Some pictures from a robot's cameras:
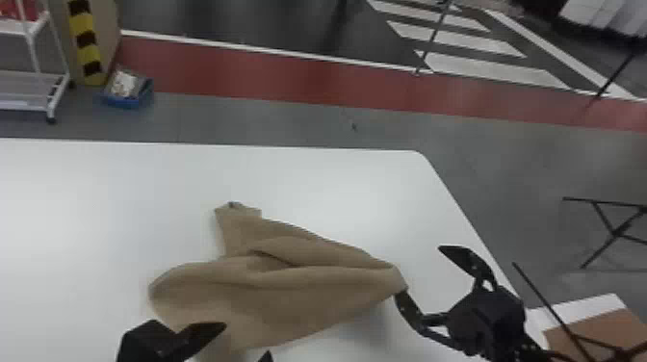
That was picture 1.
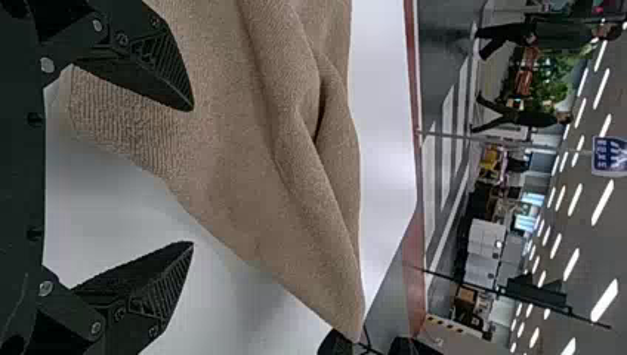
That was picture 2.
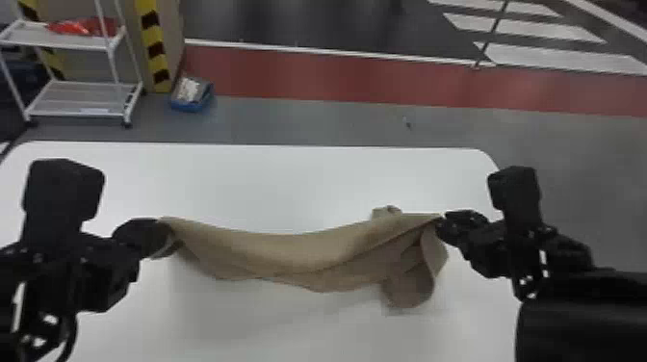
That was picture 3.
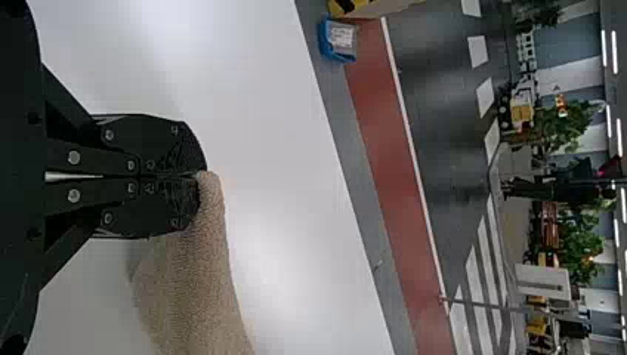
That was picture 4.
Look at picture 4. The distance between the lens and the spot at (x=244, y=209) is forty-one centimetres.
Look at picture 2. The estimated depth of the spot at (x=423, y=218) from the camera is four hundred sixty-five centimetres.
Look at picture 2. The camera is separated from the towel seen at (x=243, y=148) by thirty centimetres.
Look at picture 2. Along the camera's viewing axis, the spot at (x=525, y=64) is one thousand fifty-one centimetres out.
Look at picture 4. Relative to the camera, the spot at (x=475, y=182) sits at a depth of five hundred fifteen centimetres.
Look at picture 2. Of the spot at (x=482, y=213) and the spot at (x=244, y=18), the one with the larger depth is the spot at (x=482, y=213).
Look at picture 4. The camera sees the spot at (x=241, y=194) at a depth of forty-one centimetres.
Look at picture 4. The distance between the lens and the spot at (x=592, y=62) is one thousand one hundred thirty-two centimetres.
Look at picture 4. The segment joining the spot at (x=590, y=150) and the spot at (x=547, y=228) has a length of three hundred fifty centimetres.
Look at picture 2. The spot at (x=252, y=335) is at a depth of thirty-nine centimetres.
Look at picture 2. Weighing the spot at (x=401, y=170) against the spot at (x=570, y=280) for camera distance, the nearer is the spot at (x=401, y=170).
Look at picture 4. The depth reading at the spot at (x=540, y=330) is seven hundred nine centimetres.
